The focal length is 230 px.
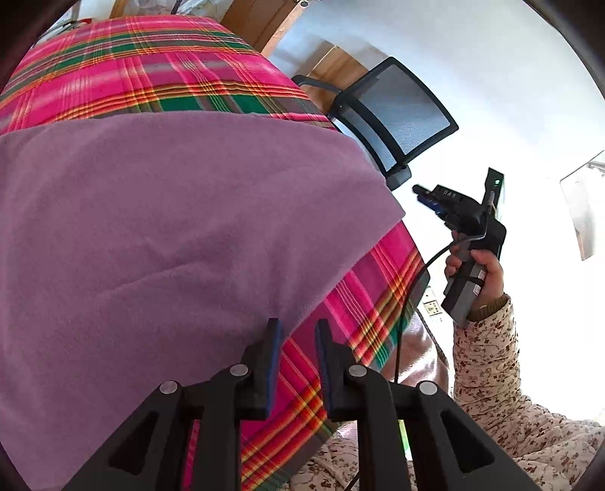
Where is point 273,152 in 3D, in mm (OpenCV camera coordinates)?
(-22, -92, 174)

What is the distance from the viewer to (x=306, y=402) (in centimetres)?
12.6

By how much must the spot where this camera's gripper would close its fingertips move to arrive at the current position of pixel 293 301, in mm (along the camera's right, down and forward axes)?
(-4, -12, 9)

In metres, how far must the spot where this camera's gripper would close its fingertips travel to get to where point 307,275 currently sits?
0.035

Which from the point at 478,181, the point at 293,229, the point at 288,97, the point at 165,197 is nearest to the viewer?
the point at 165,197

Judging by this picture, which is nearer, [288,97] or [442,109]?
[288,97]

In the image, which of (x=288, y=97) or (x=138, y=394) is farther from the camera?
(x=288, y=97)

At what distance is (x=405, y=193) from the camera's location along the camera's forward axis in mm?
1009

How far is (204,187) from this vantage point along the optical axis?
0.429ft

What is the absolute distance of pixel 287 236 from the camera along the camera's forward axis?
0.153 m

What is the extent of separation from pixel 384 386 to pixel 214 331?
8.3cm

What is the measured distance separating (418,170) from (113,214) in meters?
1.115

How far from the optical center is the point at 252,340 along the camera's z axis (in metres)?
0.117

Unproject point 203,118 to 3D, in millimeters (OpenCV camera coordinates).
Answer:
(-73, -111, 139)

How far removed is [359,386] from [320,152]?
0.684 ft

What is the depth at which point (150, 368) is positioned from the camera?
8.4 cm

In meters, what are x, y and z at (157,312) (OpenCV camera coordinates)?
(-0.069, 0.023, 0.095)

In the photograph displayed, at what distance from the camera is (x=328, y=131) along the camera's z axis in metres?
0.231

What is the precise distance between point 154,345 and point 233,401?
56 mm

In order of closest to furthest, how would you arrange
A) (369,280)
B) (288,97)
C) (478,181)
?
(369,280)
(288,97)
(478,181)

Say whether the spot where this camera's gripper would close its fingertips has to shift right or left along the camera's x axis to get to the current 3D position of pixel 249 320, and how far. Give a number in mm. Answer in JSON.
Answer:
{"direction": "left", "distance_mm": 27}

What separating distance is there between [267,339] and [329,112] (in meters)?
1.163

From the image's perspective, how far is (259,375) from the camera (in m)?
0.076

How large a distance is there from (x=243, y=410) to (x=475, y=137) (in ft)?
3.648

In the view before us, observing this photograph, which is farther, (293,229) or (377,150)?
(377,150)

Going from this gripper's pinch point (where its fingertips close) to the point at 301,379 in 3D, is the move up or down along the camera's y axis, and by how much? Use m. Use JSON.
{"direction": "down", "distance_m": 0.036}

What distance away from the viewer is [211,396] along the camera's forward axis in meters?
0.060
